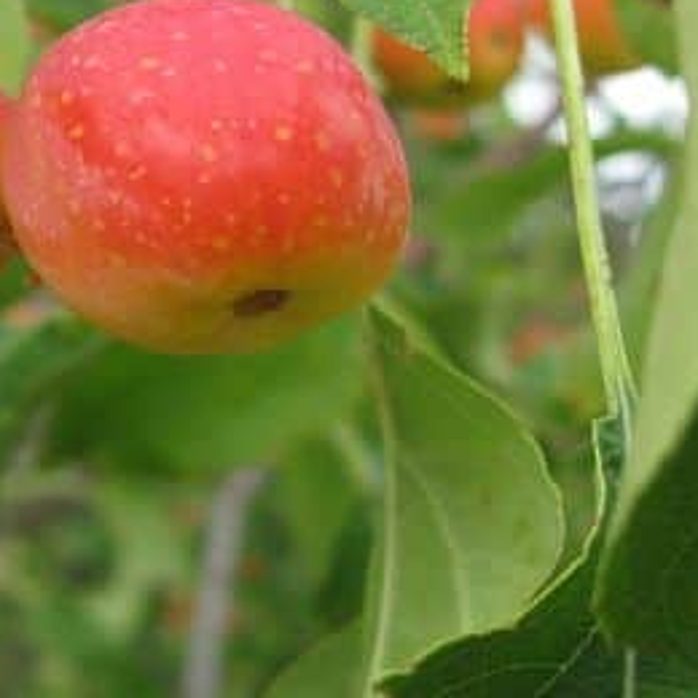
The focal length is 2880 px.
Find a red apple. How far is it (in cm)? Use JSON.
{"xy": [202, 175], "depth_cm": 21.0}
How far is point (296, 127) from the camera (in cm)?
21.1
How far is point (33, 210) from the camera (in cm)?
21.9
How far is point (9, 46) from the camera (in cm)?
28.4
